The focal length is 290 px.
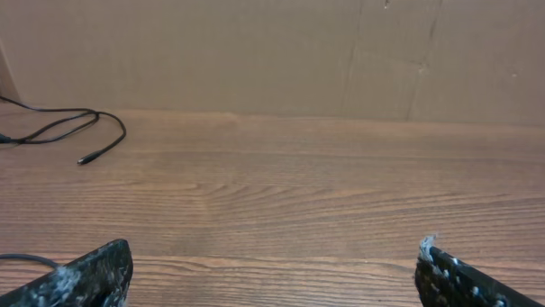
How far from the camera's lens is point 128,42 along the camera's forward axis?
1.809 ft

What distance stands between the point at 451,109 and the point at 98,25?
2.377ft

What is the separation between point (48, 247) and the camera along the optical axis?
0.299 m

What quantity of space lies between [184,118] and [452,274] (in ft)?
1.839

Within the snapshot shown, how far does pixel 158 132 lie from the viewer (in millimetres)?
526

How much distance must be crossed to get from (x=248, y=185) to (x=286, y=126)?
0.204 meters

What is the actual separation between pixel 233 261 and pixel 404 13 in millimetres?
518

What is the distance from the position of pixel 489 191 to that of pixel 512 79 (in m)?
0.330

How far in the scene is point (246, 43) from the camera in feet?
1.820

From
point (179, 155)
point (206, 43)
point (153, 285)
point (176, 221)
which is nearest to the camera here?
point (153, 285)

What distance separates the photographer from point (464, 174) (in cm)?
45.1

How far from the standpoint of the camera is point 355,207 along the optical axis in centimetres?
37.2

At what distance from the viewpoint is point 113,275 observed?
0.278 ft

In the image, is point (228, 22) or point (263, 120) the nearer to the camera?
point (228, 22)

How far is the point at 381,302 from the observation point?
260 millimetres

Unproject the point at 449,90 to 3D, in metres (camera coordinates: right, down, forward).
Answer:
(0.372, -0.132, 0.601)

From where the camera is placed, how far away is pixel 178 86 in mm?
594

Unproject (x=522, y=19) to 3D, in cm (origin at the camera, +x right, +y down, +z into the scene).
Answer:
(47.0, -25.2, 53.5)

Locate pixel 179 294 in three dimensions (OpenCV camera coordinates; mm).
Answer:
(-82, 126, 259)

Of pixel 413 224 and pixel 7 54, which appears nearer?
pixel 413 224

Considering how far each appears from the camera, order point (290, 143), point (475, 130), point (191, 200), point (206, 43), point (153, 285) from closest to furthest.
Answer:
1. point (153, 285)
2. point (191, 200)
3. point (290, 143)
4. point (206, 43)
5. point (475, 130)

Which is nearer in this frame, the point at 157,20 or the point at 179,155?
the point at 179,155

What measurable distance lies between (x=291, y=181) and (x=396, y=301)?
0.657 ft
